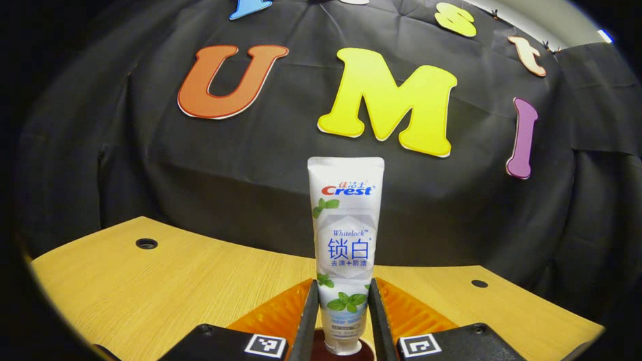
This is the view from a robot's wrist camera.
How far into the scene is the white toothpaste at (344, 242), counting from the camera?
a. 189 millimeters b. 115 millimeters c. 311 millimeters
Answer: b
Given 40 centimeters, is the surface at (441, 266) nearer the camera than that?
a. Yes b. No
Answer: b
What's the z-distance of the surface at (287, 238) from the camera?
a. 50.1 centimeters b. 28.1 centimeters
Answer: a
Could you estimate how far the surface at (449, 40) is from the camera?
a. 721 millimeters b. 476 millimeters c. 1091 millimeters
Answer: b
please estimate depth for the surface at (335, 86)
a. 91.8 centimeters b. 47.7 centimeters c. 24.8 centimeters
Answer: b
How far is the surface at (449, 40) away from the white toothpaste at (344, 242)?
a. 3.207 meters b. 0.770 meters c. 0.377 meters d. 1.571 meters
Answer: b
